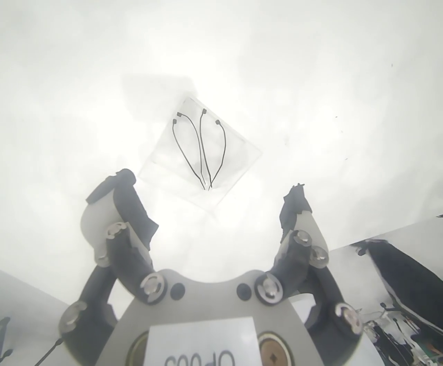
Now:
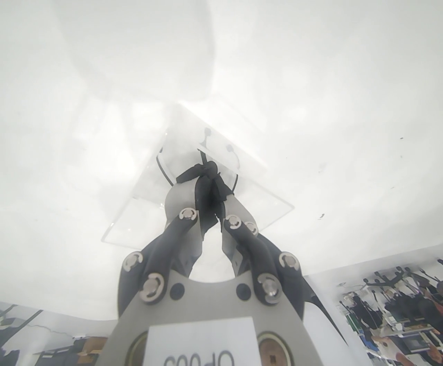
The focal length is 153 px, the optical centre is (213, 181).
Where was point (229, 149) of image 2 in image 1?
[217, 122]
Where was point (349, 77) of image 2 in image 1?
[286, 75]
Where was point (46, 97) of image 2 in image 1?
[108, 89]
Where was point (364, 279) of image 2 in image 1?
[381, 304]
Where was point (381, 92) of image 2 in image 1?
[309, 85]
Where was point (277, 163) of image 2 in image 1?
[253, 136]
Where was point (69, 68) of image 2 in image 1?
[125, 72]
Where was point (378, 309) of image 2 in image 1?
[406, 342]
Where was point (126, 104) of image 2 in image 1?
[154, 93]
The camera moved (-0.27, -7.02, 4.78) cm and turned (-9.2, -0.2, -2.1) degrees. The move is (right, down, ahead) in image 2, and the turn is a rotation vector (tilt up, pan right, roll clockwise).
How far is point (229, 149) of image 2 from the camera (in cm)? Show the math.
Same point in image 1: (217, 122)
Lens distortion: small
Corrected for the turn = (217, 122) rotated by (9.2, 0.2, 2.1) degrees = (221, 92)
Parallax in y = 92 - 149 = -57 px
Pixels from centre = 92 - 181 = -89 px
Depth = (focal length × move down - pixels from centre × move ahead) / parallax = (153 × (-7.02) - (-89) × 4.78) / (-57) = (-1074.06 - (-425.42)) / (-57) = -648.64 / (-57) = 11.4 cm
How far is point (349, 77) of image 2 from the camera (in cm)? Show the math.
Same point in image 1: (286, 75)
Lens distortion: small
Corrected for the turn = (286, 75) rotated by (9.2, 0.2, 2.1) degrees = (302, 37)
Parallax in x = 302 - 349 = -47 px
Pixels from centre = 302 - 213 = 89 px
Depth = (focal length × move right - pixels from centre × move ahead) / parallax = (153 × (-0.27) - 89 × 4.78) / (-47) = (-41.31 - 425.42) / (-47) = -466.73 / (-47) = 9.9 cm
